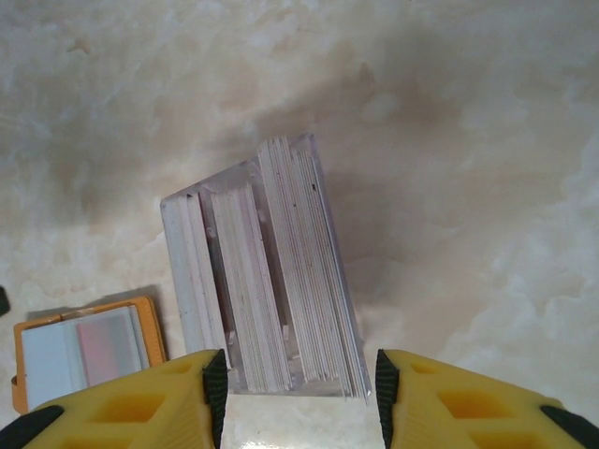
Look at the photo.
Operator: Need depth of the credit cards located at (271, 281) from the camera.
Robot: 14.6 centimetres
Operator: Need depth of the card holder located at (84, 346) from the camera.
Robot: 27.0 centimetres
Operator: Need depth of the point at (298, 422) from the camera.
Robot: 21.4 centimetres
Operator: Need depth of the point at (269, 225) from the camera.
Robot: 14.4 centimetres
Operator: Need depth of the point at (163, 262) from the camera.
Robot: 25.7 centimetres
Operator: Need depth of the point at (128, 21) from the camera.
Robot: 27.2 centimetres
